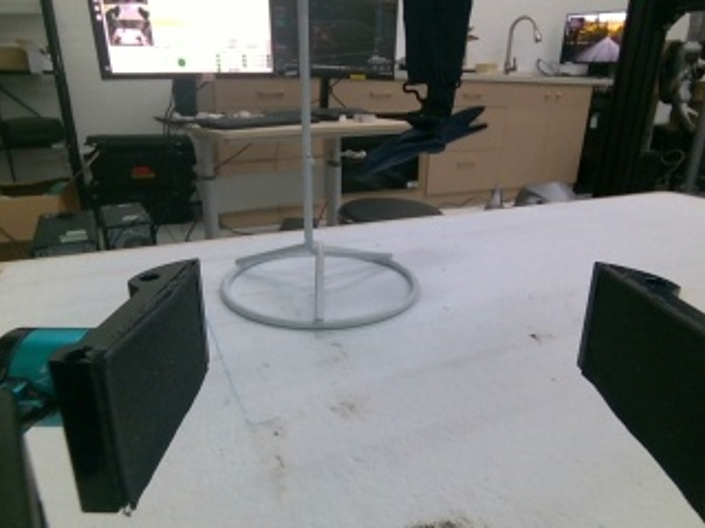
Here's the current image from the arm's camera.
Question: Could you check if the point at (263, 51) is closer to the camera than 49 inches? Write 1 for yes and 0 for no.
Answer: 0

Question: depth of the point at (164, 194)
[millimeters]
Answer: 2565

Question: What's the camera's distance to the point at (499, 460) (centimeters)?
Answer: 19

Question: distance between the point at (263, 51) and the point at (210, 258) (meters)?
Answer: 1.57

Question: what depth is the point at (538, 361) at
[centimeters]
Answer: 25

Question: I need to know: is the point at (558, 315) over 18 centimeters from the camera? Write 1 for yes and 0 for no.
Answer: 1

